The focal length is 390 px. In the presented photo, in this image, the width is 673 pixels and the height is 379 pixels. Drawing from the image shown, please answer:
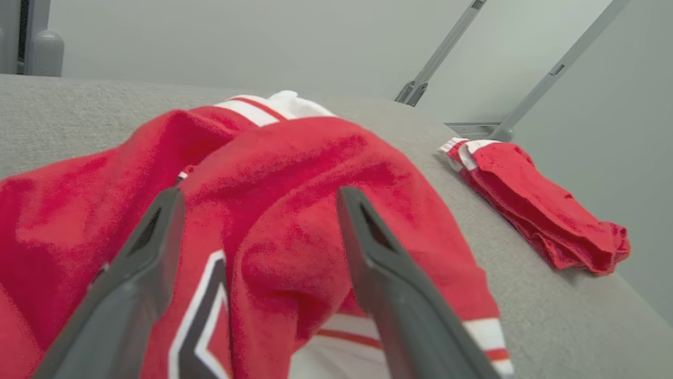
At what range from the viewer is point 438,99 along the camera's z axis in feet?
4.30

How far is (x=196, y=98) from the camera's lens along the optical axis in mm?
299

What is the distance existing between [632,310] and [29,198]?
0.49 metres

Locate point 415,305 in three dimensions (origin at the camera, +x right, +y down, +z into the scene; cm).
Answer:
(1.3, 2.0, 7.4)

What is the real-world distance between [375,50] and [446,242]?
844mm

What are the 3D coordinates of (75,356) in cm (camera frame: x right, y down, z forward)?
(-4.0, 2.6, 5.7)

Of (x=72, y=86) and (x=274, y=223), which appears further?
(x=72, y=86)

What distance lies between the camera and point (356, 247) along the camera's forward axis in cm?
8.9

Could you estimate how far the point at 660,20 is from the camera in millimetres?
897

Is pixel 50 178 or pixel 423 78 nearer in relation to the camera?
pixel 50 178

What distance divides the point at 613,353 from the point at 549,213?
0.11 m

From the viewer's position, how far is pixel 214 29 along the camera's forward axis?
1.937ft

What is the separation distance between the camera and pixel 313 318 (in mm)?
123

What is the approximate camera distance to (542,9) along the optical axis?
4.073 ft

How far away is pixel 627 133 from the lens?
96.0 cm

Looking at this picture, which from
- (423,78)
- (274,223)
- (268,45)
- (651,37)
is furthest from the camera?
(423,78)

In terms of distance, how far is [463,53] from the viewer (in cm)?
117.1

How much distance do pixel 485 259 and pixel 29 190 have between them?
0.30m

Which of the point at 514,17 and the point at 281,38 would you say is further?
the point at 514,17

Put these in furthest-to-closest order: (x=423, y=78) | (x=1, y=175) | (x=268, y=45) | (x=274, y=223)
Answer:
(x=423, y=78), (x=268, y=45), (x=1, y=175), (x=274, y=223)

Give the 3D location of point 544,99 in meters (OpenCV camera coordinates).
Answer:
(0.531, -0.236, 1.091)

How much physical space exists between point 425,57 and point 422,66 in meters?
0.04

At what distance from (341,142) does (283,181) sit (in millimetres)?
24
